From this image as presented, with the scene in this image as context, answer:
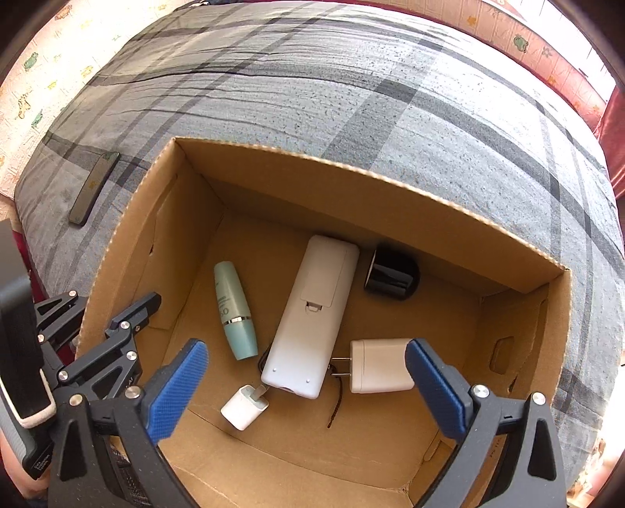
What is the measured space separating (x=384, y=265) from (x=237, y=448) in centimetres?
21.5

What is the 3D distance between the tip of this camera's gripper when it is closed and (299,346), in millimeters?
50

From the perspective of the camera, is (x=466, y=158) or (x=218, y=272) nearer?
(x=218, y=272)

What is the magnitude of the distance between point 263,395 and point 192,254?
14.7 centimetres

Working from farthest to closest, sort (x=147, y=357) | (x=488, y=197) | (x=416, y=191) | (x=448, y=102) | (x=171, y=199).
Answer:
(x=448, y=102)
(x=488, y=197)
(x=147, y=357)
(x=171, y=199)
(x=416, y=191)

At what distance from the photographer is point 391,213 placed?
13.0cm

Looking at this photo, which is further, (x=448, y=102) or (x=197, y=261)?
(x=448, y=102)

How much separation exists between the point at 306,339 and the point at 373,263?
0.076m

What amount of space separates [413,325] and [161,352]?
0.246 metres

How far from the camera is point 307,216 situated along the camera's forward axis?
18.8cm

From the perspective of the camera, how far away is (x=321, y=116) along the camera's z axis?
26.8cm

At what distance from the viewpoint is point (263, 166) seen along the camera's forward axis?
0.139m

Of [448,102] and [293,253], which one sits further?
[448,102]

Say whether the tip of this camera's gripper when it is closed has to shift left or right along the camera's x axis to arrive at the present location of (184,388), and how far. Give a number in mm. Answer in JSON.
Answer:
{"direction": "left", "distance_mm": 52}

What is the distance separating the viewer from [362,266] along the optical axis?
0.211 metres

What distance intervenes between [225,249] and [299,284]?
0.293ft

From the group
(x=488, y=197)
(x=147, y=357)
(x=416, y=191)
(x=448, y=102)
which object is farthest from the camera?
(x=448, y=102)

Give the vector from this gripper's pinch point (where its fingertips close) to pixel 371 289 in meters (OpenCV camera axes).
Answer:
(0.048, -0.022, 0.055)

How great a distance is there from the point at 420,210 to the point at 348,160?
158mm

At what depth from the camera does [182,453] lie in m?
0.178

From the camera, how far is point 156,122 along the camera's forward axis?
0.306m

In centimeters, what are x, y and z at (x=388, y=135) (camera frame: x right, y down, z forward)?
(9.8, -16.7, 25.0)

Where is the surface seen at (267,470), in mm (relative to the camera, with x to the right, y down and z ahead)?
(-39, 192, 170)

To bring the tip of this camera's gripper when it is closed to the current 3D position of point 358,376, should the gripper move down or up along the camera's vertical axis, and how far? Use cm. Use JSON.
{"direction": "down", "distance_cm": 4.2}

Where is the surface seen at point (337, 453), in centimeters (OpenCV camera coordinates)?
(2.6, 16.5, 17.1)

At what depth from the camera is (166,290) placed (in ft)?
0.629

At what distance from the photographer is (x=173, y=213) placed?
17.0cm
